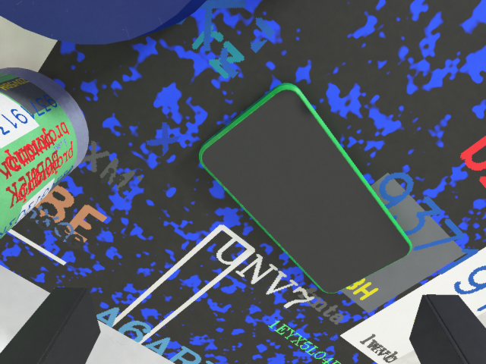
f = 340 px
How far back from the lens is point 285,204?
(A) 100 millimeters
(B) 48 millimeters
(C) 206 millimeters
(C) 206 millimeters
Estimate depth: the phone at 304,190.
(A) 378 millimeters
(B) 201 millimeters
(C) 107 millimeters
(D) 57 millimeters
(B) 201 millimeters
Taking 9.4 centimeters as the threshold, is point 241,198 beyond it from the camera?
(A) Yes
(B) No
(A) Yes
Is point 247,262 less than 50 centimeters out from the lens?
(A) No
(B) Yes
(B) Yes
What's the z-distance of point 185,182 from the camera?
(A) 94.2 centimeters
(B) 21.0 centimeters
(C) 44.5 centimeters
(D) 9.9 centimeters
(B) 21.0 centimeters
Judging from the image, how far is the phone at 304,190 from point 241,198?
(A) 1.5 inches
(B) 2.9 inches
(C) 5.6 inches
(A) 1.5 inches
